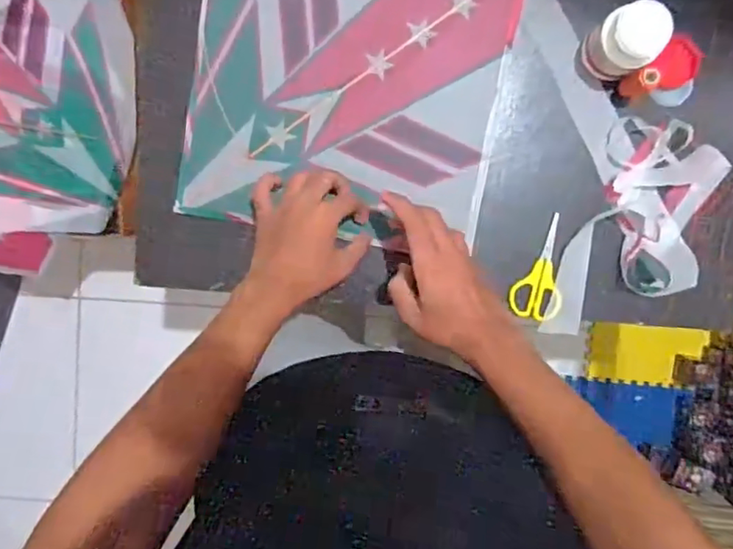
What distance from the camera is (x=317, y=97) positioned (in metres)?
0.60

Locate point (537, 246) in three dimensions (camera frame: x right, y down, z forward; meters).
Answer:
(0.184, -0.030, 0.617)

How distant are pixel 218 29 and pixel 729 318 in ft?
2.05

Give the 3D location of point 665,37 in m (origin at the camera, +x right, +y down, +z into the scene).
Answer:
(0.272, -0.216, 0.514)

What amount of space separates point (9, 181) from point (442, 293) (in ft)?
2.44

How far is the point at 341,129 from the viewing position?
601 mm

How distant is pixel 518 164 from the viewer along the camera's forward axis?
0.61 meters

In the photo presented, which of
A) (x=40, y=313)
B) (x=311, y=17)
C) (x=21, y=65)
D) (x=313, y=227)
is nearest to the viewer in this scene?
(x=313, y=227)

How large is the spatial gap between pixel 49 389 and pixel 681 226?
1.41 metres

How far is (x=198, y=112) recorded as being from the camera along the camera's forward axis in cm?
60.0

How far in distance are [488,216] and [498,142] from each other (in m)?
0.08

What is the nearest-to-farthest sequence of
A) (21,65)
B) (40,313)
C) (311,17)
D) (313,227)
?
(313,227) < (311,17) < (21,65) < (40,313)

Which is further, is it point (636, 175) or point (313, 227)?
point (636, 175)

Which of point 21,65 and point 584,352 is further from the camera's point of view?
point 584,352

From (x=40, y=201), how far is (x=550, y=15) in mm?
791

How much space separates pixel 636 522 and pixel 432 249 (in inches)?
10.35

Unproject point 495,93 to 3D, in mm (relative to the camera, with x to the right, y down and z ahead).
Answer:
(137, -192, 599)

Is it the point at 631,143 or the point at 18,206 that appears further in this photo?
the point at 18,206

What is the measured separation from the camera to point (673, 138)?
0.60 meters

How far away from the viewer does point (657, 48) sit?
52.1 cm

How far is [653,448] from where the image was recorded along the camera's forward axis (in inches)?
53.10

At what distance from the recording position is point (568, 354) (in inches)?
55.39

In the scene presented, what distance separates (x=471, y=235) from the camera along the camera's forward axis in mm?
617
